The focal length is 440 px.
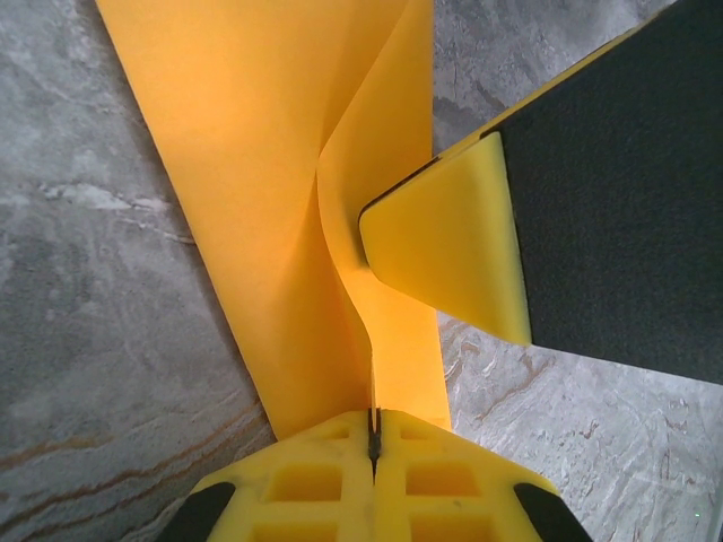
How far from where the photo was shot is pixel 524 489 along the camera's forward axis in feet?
0.20

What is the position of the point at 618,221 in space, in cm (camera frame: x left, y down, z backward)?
(-3.6, -0.7, -6.3)

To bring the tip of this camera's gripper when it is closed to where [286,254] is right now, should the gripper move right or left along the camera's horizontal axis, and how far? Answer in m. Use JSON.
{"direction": "left", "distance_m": 0.017}

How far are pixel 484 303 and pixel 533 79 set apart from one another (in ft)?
0.39

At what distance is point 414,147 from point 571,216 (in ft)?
0.17

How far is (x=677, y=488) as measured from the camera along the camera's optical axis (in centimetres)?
23.0

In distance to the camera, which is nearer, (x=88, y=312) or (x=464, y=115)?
(x=88, y=312)

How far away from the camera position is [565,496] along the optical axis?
0.510 ft

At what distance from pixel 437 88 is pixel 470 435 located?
97mm

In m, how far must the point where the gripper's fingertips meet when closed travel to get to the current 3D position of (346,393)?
0.01

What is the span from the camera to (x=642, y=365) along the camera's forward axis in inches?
2.75

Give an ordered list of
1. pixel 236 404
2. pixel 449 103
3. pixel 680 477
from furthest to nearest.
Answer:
1. pixel 680 477
2. pixel 449 103
3. pixel 236 404

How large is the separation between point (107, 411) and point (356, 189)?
0.06 metres

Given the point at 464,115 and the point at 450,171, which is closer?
the point at 450,171

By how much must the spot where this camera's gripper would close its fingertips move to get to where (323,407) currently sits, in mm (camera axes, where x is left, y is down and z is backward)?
(10, -8, 3)

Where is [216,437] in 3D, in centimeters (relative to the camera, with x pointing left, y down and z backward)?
(2.7, 2.9, -7.8)

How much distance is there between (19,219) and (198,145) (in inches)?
1.14

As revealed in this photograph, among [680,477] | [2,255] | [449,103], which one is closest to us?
[2,255]

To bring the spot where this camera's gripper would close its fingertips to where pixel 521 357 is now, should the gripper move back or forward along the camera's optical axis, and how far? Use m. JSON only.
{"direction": "forward", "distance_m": 0.049}

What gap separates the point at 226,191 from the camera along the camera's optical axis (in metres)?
0.08

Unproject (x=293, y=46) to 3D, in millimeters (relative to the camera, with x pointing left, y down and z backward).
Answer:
(15, -46, -90)

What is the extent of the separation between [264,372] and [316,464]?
0.02 metres

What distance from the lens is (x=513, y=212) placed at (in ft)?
0.22

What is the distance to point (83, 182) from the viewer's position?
0.07 m

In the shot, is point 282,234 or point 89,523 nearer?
point 89,523

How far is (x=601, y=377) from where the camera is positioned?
0.18 m

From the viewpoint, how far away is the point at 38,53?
0.212 ft
